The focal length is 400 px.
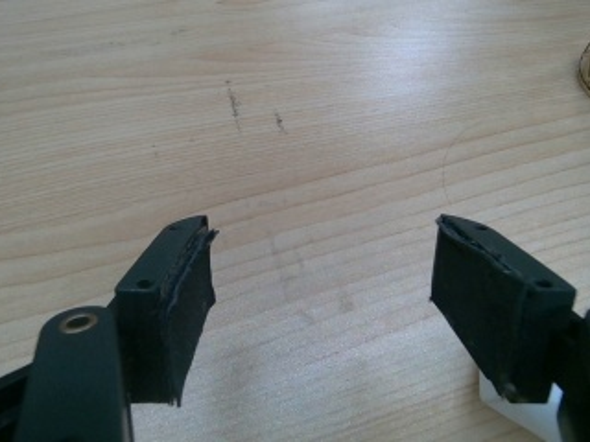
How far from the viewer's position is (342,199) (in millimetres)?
182

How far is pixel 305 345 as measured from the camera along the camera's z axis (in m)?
0.15

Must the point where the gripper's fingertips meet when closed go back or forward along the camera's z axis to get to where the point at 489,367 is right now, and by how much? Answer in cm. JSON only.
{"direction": "back", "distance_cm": 3.2}

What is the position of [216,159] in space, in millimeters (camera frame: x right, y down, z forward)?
(-38, -30, 192)

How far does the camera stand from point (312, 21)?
25.5cm

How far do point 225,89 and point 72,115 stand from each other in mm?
82

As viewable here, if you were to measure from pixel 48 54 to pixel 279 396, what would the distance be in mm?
234

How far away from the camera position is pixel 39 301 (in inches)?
5.99

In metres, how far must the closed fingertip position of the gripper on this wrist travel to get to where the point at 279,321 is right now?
0.05

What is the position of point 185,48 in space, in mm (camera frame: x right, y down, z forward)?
(-66, -103, 237)

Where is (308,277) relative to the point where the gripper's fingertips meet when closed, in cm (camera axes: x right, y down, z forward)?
(0.0, 1.5, 4.7)

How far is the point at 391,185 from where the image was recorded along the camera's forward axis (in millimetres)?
187

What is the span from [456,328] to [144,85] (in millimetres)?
201

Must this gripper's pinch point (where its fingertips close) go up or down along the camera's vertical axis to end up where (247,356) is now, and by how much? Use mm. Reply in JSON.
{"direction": "down", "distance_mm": 41}

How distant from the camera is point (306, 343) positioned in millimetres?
146

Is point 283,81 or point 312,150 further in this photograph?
point 283,81

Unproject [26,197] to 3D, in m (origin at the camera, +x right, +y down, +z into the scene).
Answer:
(-0.123, -0.011, 0.178)

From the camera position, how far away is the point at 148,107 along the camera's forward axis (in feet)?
0.69

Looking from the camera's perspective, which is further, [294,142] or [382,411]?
[294,142]

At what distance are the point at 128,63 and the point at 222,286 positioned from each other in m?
0.15

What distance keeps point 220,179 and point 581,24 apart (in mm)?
254

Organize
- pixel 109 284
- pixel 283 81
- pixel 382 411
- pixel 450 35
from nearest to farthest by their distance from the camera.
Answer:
pixel 382 411
pixel 109 284
pixel 283 81
pixel 450 35

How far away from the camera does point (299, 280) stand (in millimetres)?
160

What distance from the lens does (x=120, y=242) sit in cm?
16.7

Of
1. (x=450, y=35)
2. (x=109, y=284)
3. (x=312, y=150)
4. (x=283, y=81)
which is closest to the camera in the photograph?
(x=109, y=284)

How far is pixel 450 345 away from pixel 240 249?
88mm

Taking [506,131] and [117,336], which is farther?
[506,131]
